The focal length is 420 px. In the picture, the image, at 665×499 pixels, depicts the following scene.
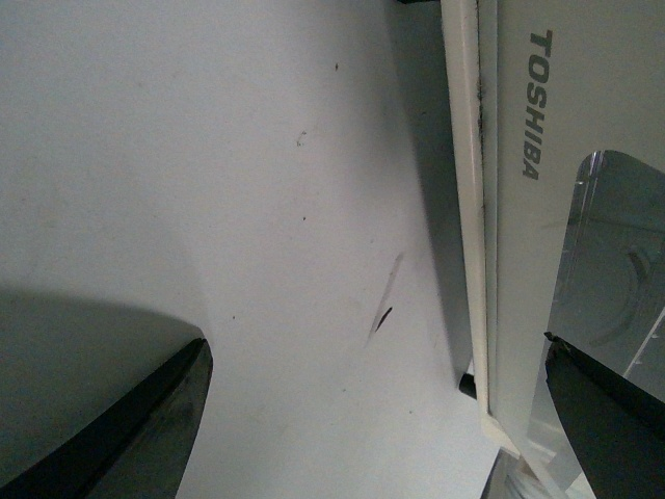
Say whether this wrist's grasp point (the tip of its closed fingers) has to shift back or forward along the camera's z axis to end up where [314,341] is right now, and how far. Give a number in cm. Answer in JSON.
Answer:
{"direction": "forward", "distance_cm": 3.6}

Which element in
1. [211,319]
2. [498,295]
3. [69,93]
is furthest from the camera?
[498,295]

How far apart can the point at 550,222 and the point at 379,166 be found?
0.055 metres

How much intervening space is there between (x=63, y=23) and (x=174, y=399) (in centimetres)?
6.6

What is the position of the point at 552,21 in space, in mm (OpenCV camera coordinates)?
(45, -48, 84)

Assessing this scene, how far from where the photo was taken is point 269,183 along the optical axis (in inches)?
3.95

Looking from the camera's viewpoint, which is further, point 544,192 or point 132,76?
point 544,192

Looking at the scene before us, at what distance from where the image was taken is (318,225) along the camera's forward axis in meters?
0.121

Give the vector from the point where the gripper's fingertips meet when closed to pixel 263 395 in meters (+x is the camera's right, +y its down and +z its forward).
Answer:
(-0.029, 0.020, 0.022)

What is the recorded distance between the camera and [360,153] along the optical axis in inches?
5.00

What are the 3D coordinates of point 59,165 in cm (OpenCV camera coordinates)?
(-4.3, -1.4, 6.5)

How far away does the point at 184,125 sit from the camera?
0.258 feet

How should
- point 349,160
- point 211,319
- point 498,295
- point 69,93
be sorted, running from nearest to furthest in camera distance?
point 69,93, point 211,319, point 349,160, point 498,295

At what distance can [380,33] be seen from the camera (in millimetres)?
118

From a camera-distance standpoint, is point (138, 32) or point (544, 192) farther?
point (544, 192)

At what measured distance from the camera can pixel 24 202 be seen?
6.3 cm

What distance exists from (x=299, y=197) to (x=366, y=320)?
71 mm

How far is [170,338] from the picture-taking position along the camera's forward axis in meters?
0.091

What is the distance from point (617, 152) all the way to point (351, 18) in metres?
0.073

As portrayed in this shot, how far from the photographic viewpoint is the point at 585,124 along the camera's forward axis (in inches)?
3.58

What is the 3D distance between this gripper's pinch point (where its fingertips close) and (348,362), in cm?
6.4

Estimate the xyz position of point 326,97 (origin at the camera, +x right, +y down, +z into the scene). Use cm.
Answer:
(-0.1, -4.1, 10.8)

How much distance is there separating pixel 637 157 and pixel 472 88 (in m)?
0.041

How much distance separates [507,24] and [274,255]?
77mm

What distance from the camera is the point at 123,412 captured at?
73 mm

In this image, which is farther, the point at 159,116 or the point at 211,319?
the point at 211,319

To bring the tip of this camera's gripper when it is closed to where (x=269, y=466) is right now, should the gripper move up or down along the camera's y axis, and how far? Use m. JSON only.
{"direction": "down", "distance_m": 0.049}
